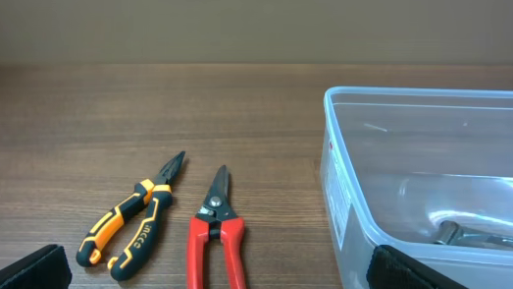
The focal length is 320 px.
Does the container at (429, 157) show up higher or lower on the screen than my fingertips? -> higher
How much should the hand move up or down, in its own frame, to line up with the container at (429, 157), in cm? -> 8.4 centimeters down
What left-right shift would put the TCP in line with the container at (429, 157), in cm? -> 21.9 centimeters right
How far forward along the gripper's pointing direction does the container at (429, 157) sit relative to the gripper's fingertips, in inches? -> 8.8 inches
